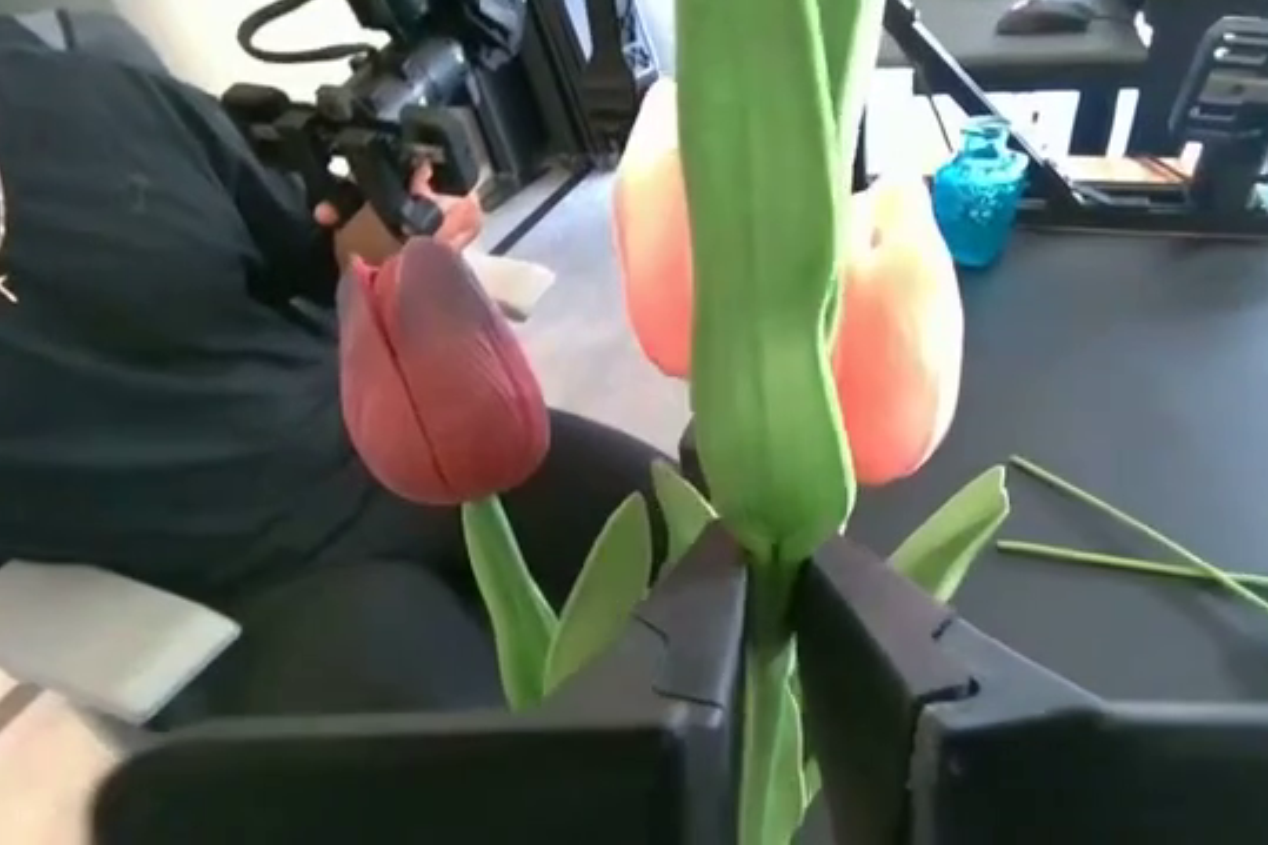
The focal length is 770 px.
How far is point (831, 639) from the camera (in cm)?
8.3
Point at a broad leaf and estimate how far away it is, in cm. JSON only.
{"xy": [610, 589], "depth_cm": 12.0}
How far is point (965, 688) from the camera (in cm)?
6.1
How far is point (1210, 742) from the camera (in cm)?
3.5
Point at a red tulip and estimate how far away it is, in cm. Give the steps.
Location: (443, 401)
Opposite edges: (345, 412), (517, 340)
Size in pixels = sqrt((517 - 345)**2 + (412 - 340)**2) = 186 px
True size ~ 3.1 cm
Distance from the camera = focal length * true size / size in pixels = 770 * 3.1 / 186 = 12.8 cm
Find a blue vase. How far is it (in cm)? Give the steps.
Location: (982, 177)
Opposite edges: (934, 178), (1017, 203)
Size in pixels = sqrt((1017 - 934)**2 + (203 - 178)**2) = 87 px
True size ~ 7.9 cm
Distance from the camera = focal length * true size / size in pixels = 770 * 7.9 / 87 = 69.9 cm
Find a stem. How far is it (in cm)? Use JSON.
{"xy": [1022, 464], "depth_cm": 52.6}
